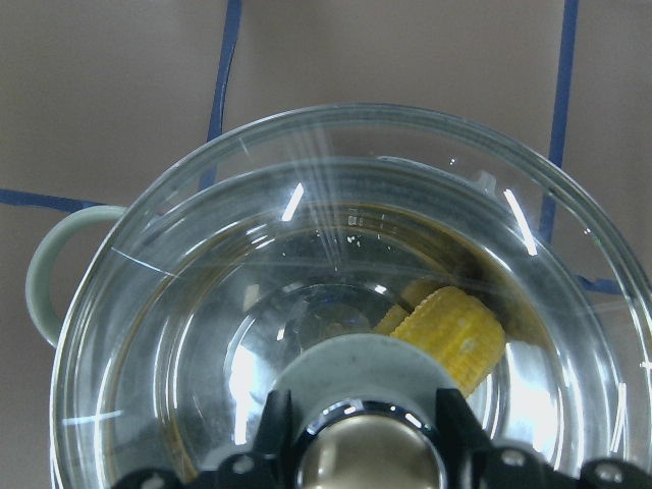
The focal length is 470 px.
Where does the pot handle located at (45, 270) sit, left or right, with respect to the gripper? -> left
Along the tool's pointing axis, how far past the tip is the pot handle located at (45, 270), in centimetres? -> 5.2 centimetres
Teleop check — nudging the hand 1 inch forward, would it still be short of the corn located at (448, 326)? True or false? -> true
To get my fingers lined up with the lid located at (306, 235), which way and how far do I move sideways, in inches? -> 0.9 inches to the left
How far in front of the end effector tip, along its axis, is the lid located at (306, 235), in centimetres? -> 8.9 centimetres
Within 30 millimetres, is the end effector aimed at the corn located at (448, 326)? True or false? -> false
